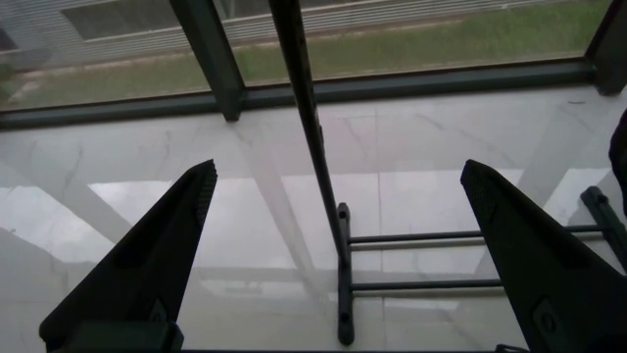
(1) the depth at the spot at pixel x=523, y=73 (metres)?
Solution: 1.37 metres
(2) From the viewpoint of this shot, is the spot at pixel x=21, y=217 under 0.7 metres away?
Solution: No
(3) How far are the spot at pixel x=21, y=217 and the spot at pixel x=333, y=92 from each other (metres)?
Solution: 1.43 metres
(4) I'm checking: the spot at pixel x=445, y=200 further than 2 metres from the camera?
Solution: No
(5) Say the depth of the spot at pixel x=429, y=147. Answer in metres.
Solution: 1.23 metres
